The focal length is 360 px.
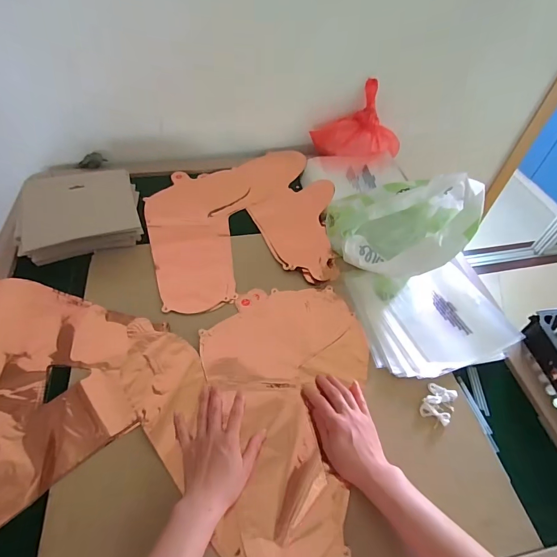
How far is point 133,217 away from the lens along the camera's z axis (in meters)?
0.724

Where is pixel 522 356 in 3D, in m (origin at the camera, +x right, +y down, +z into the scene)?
(0.426, 0.135, 0.621)

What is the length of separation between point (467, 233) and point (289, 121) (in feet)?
1.788

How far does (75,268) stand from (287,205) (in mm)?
450

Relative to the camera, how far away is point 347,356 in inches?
23.31

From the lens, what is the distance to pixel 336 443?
1.544 feet

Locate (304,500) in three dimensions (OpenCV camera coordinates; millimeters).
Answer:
(33, 284, 456)

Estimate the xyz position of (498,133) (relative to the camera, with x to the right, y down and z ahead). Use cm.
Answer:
(68.7, -45.2, 111.3)

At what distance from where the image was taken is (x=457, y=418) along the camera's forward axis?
52.9 cm

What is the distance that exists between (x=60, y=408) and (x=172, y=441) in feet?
0.551

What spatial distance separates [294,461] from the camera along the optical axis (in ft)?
1.577

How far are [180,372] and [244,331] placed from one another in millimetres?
123

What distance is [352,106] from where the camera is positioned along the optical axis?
0.938 meters

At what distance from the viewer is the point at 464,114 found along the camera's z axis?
1.074 m

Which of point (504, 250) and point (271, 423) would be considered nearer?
point (271, 423)

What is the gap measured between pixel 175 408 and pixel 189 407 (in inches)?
0.82

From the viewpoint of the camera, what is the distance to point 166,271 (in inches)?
26.67

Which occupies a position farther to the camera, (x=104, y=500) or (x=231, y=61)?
(x=231, y=61)

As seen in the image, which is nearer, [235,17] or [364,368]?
[364,368]

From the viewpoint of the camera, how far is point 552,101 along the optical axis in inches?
41.96

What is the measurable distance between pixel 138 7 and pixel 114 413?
2.542ft

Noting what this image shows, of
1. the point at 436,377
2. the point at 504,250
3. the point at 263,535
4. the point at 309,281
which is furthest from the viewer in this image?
the point at 504,250

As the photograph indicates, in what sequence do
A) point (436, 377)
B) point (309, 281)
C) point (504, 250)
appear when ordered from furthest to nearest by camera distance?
1. point (504, 250)
2. point (309, 281)
3. point (436, 377)
